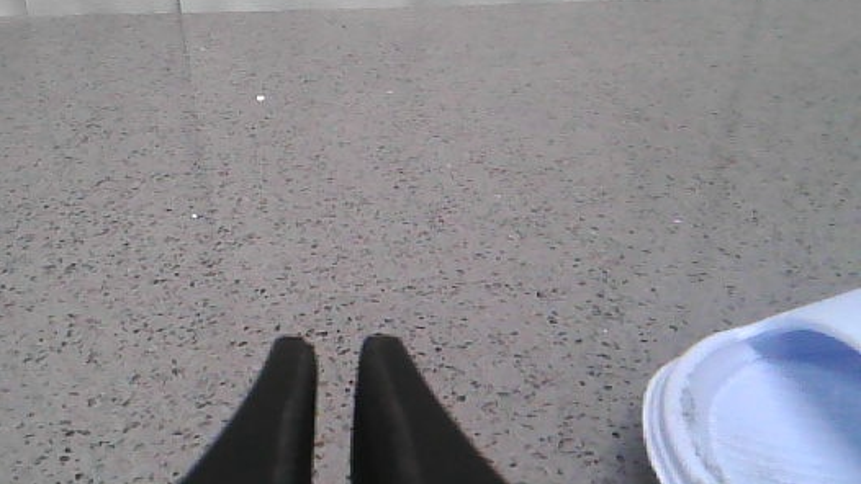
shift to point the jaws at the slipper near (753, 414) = Right by 9.9 cm, then down by 5.0 cm
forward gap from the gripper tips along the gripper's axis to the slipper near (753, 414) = 6.0 cm
